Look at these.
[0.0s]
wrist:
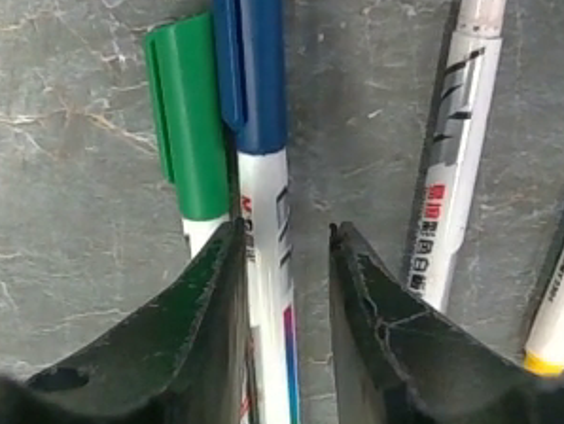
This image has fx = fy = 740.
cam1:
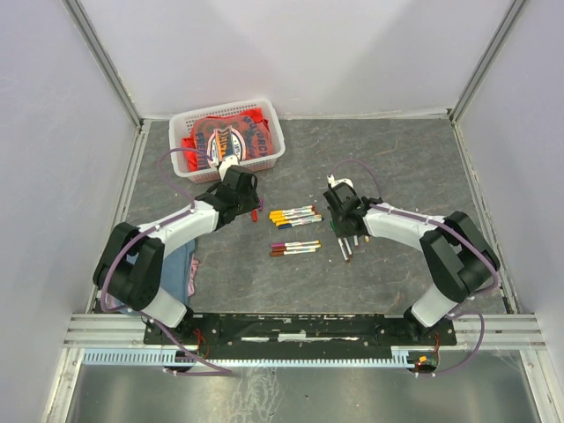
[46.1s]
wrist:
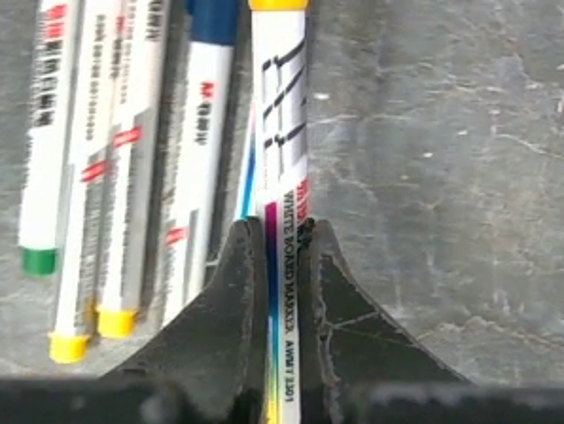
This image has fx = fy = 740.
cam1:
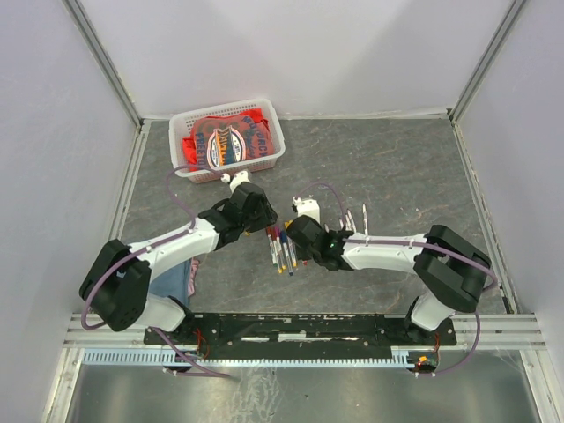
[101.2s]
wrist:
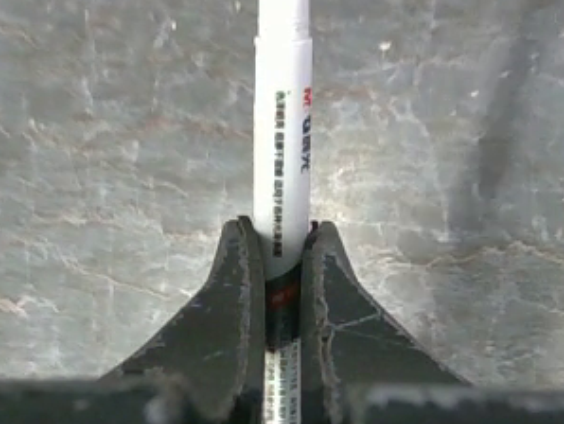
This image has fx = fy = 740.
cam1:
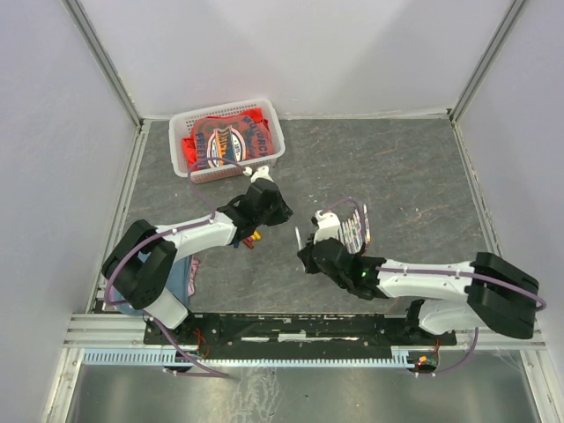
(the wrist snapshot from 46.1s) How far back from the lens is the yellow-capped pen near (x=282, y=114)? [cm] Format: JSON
{"answer_cm": 13.6}
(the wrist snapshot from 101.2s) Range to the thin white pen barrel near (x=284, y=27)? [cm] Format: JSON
{"answer_cm": 11.8}
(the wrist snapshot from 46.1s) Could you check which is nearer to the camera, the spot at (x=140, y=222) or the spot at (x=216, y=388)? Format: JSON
{"answer": "spot at (x=216, y=388)"}
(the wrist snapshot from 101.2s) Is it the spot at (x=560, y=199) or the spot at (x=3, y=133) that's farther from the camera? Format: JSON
{"answer": "spot at (x=3, y=133)"}
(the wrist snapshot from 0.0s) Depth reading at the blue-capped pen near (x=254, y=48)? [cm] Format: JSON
{"answer_cm": 13.8}
